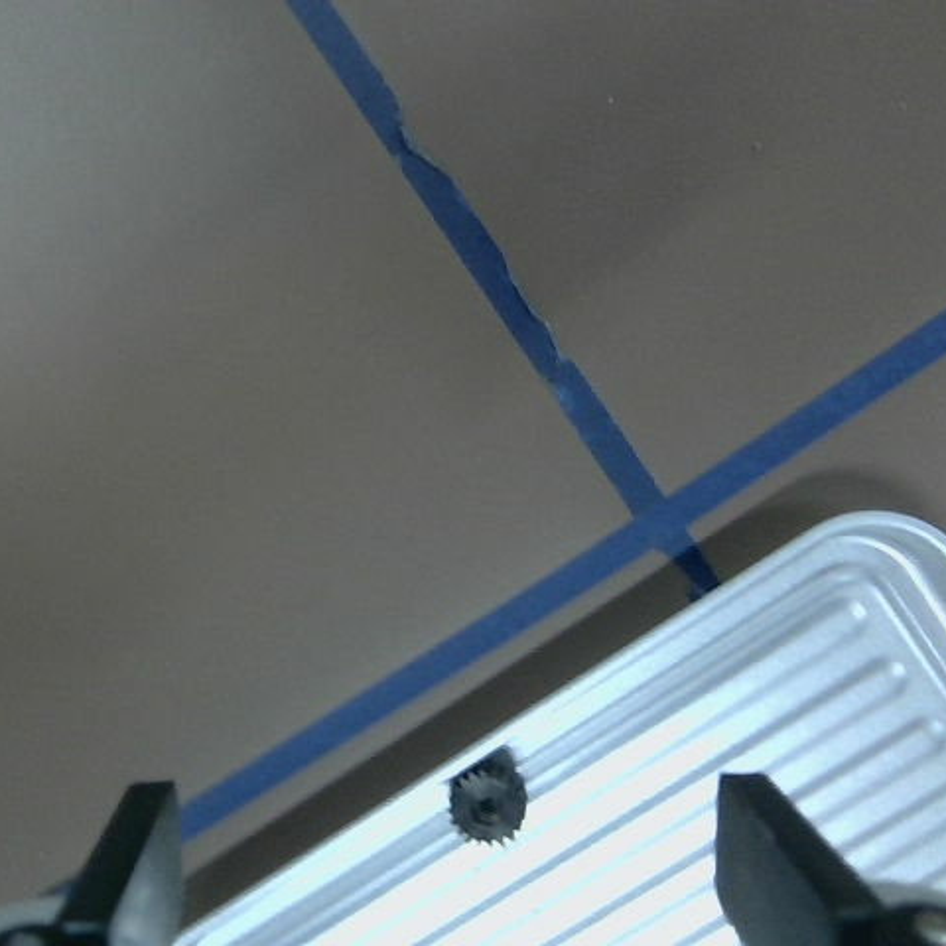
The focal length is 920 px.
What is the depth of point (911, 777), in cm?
25.1
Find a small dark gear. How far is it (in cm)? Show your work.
Location: (485, 793)
Edges: (472, 767), (507, 838)
Size in pixels = sqrt((507 - 472)^2 + (838 - 767)^2) = 79 px
True size ≈ 2.1 cm
Distance from the camera = focal length * true size / size in pixels = 920 * 2.1 / 79 = 24.5 cm
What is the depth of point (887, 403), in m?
0.246
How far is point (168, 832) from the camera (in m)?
0.141
